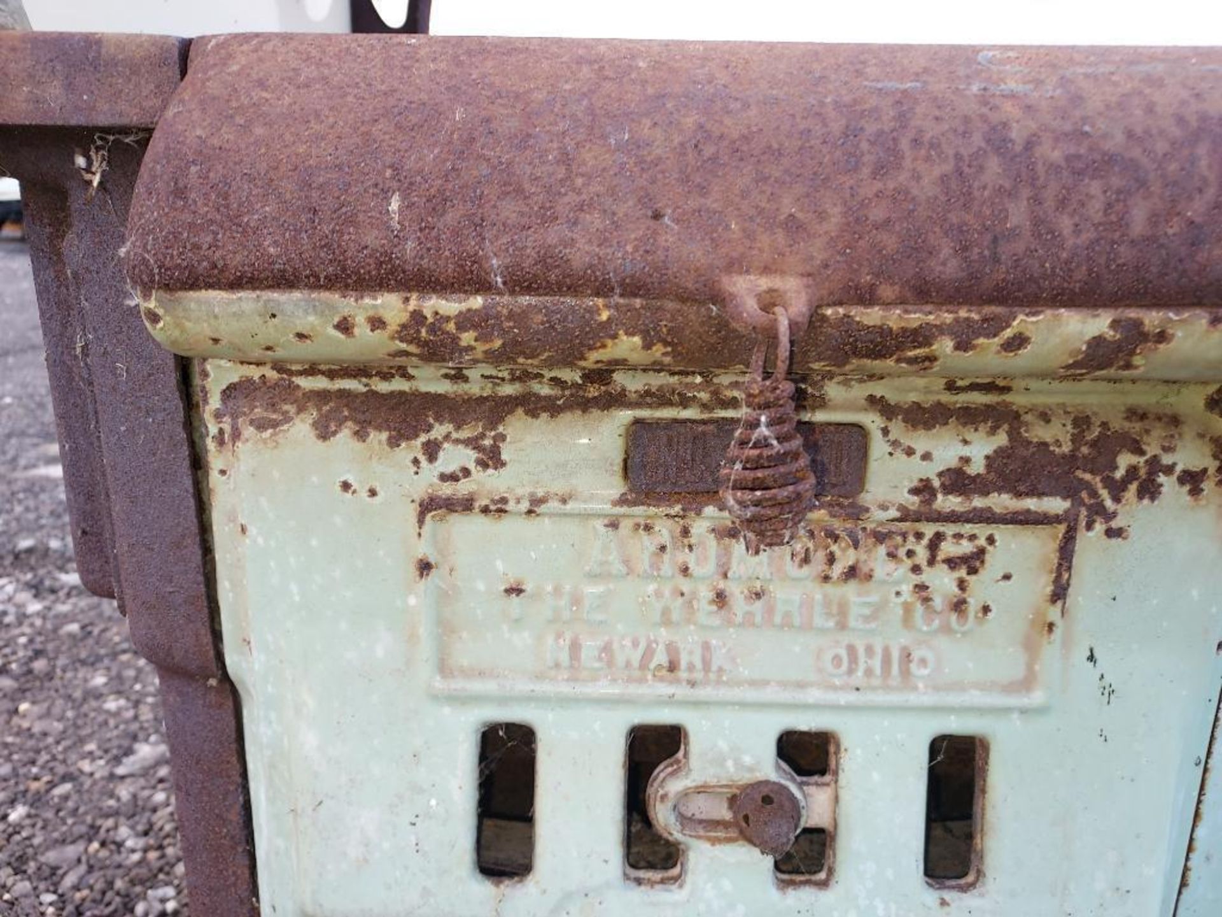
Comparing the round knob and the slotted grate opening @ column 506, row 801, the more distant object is the slotted grate opening.
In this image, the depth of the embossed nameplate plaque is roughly 51 centimeters.
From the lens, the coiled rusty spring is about 45 centimeters away.
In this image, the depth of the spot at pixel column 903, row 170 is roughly 45 centimeters.
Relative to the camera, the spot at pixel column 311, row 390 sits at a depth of 49 centimeters.
